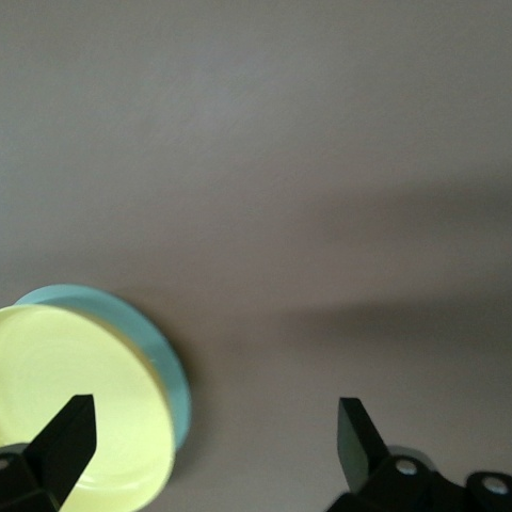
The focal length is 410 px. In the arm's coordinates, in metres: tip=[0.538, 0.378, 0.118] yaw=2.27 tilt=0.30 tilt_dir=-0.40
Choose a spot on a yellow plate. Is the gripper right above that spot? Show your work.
Yellow plate: at (27, 357)
Spot straight below the gripper: (279, 301)
Error right in the picture ≈ -0.199 m
Error up in the picture ≈ -0.058 m
Picture right, in the arm's axes = (cos(yaw), sin(yaw)) = (cos(2.27), sin(2.27)) = (-0.644, 0.765)
Picture up, in the arm's axes = (-sin(yaw), cos(yaw)) = (-0.765, -0.644)
Move = error right * picture right + error up * picture up = -0.199 * (-0.644, 0.765) + (-0.058) * (-0.765, -0.644) = (0.173, -0.115) m
New position = tip + move = (0.538, 0.378) + (0.173, -0.115) = (0.711, 0.263) m
Length of the move = sqrt(0.173^2 + (-0.115)^2) = 0.208 m
Lined up (within 0.02 m)? 0.208 >= 0.02, so no
